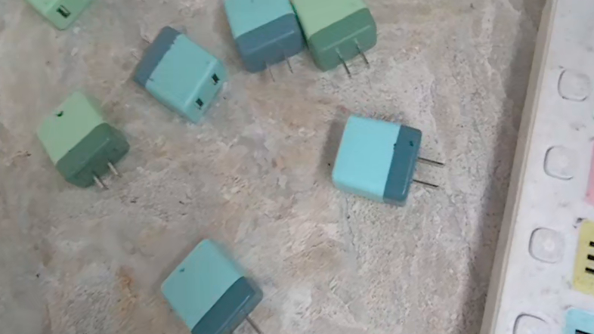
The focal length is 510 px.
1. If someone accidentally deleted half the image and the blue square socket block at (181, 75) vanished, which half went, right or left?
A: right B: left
B: left
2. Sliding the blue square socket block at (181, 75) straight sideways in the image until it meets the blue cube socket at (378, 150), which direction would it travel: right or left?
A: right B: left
A: right
